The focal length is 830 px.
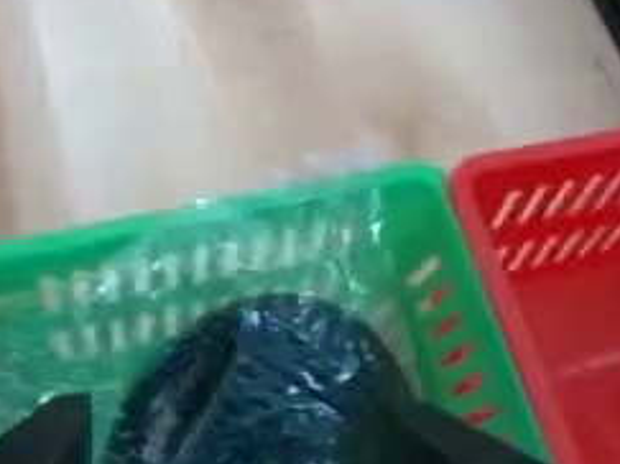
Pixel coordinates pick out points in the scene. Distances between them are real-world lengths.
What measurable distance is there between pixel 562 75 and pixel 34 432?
238mm

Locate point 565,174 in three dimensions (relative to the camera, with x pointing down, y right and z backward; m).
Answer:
(-0.013, 0.056, -0.203)

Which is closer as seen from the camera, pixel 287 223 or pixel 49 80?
pixel 287 223

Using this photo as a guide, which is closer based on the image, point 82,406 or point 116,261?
point 82,406

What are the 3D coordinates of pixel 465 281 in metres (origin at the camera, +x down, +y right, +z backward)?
(0.011, 0.032, -0.185)

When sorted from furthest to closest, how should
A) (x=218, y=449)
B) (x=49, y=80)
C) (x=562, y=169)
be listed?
(x=49, y=80), (x=562, y=169), (x=218, y=449)

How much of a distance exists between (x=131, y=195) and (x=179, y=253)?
7.0cm

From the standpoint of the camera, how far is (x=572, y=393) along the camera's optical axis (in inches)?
9.20

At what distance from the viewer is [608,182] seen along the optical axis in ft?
0.702

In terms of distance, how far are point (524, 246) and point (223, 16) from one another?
0.393 ft

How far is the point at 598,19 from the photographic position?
0.298 metres

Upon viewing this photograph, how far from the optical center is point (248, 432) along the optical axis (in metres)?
0.173

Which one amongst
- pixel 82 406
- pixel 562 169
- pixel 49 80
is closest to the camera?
pixel 82 406

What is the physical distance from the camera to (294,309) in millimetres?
183

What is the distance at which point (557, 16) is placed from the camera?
0.295m

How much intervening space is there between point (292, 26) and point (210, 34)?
0.088ft

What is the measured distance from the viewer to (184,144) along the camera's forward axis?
24.9 centimetres

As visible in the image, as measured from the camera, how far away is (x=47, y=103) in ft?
0.807

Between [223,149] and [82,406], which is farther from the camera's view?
[223,149]

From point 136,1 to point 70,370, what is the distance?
14.4 cm

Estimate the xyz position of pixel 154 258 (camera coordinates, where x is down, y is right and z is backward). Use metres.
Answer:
(0.006, -0.033, -0.173)

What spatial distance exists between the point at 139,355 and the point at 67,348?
15 millimetres

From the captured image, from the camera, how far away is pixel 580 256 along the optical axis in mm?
243
